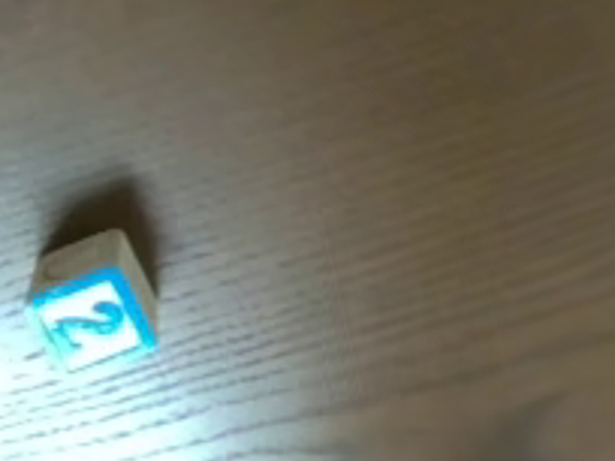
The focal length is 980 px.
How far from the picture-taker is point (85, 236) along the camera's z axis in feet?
1.00

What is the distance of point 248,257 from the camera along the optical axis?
31.5 centimetres

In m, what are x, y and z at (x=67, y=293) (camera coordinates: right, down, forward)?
(-0.068, 0.018, 0.279)

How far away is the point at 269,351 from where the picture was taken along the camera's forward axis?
1.077 feet

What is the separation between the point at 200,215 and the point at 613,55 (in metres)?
0.14

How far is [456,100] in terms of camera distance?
30.6 cm

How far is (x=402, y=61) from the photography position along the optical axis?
0.30m

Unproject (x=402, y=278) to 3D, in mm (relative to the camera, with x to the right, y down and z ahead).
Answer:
(31, 16, 326)

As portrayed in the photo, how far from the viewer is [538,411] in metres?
0.35

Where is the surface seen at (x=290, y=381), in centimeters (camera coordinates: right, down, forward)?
(-0.6, 5.0, 33.3)

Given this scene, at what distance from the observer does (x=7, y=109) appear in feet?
0.94

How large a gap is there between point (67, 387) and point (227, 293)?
0.199ft

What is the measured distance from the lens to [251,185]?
1.007 ft

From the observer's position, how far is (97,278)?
277 mm
